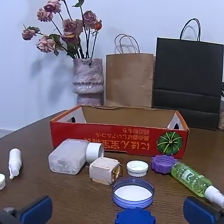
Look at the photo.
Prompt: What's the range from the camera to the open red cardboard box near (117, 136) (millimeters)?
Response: Maybe 458 mm.

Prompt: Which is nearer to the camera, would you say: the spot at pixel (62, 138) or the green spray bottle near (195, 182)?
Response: The green spray bottle near (195, 182) is closer to the camera.

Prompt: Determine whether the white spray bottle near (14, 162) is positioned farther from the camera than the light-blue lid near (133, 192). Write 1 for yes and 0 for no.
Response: 1

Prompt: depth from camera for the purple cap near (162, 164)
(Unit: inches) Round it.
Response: Close to 15 in.

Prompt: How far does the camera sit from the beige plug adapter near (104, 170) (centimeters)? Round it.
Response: I'd say 33 cm.

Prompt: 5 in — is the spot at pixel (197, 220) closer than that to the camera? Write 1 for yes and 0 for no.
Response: 1

